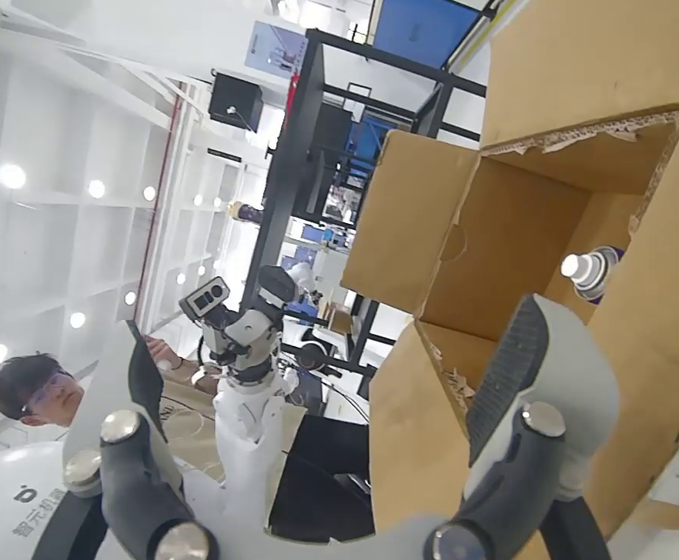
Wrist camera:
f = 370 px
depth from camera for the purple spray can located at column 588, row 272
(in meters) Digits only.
0.281
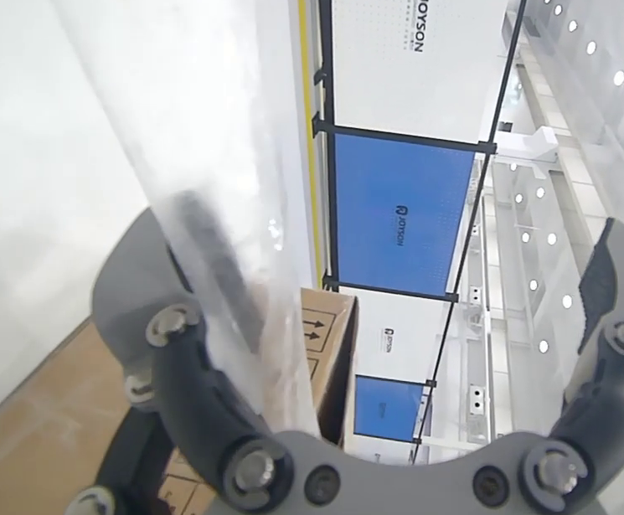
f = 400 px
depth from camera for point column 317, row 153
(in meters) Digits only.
2.680
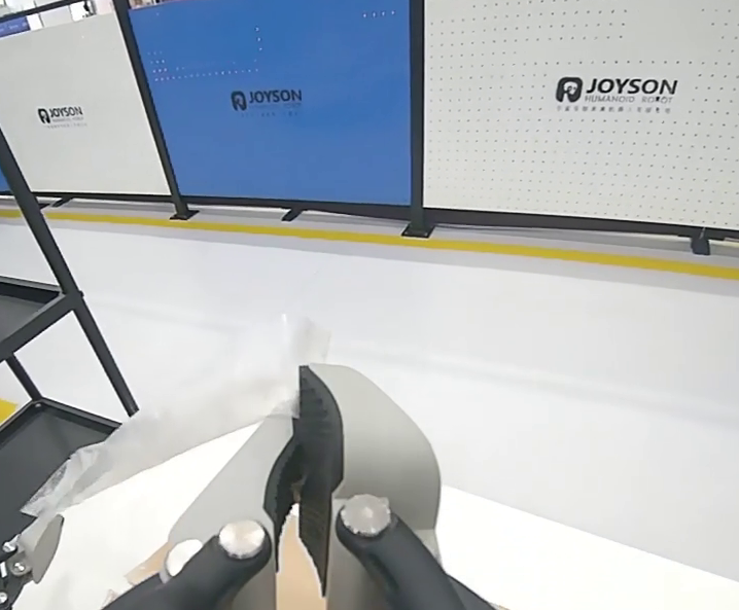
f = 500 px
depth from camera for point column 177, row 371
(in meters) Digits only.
1.607
